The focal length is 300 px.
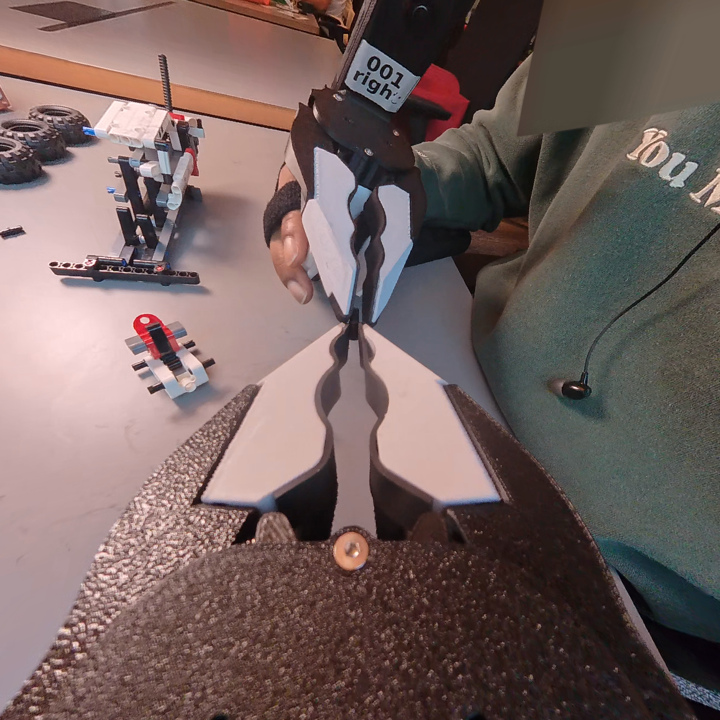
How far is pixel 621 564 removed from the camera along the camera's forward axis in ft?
0.574

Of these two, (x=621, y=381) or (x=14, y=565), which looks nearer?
(x=14, y=565)

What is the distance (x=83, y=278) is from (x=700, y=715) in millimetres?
466

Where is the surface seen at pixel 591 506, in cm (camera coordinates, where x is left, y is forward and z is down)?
(-13.8, 17.9, 8.7)

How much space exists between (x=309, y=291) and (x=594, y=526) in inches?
8.65

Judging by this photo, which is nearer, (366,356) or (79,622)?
(79,622)

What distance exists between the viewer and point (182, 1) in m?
1.103

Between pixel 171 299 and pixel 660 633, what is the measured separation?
41.0 cm

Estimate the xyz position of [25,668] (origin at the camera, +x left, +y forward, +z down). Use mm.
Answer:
(128, 116, 118)

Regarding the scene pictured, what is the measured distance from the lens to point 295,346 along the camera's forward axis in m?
0.242

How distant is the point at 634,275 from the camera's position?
177mm

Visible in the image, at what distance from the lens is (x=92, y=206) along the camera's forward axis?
11.89 inches

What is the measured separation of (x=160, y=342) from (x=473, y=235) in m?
0.506

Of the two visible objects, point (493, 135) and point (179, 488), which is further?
point (493, 135)

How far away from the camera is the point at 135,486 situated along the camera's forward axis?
160mm

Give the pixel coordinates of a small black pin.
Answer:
(353, 323)

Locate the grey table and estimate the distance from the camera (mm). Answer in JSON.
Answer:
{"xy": [78, 448], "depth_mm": 166}

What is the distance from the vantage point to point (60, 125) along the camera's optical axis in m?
0.349

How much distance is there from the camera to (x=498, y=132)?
0.992ft
